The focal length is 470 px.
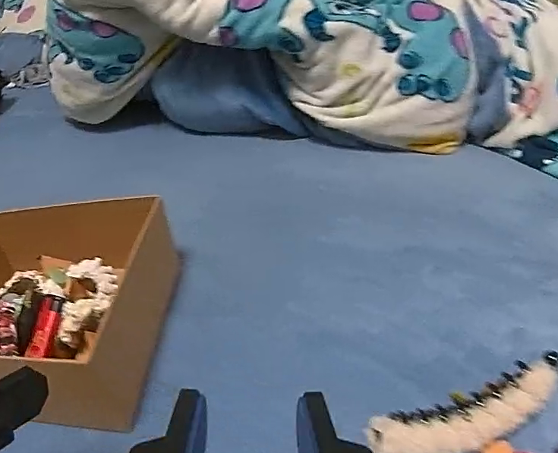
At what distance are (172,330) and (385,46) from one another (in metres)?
0.409

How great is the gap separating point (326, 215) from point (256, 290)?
12.4 centimetres

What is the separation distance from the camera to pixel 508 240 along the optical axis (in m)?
0.418

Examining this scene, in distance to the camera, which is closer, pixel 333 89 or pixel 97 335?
pixel 97 335

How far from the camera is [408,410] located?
0.929 feet

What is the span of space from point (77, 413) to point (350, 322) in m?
0.214

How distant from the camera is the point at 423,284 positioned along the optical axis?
38.0 cm

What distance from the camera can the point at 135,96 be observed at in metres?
0.700

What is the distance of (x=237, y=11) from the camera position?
1.616 feet

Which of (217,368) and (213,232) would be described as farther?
(213,232)

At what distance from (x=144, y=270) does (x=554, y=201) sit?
1.447ft

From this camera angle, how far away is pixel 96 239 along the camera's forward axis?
410 millimetres

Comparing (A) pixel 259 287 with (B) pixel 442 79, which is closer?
(A) pixel 259 287

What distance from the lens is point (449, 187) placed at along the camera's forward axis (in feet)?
1.652

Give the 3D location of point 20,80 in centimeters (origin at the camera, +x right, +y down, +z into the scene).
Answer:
(-66.2, -40.2, 104.4)

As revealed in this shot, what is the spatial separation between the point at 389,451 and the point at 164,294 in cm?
22.2

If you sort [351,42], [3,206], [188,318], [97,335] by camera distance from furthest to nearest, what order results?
[3,206] > [351,42] > [188,318] > [97,335]

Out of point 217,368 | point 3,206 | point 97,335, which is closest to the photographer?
point 97,335

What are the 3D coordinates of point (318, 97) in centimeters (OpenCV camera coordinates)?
(5.0, -16.0, 56.3)

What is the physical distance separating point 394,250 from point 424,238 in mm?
37

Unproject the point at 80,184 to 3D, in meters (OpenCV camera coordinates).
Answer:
(-0.268, -0.063, 0.596)

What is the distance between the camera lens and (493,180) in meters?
0.508

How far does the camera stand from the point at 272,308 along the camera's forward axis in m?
0.374
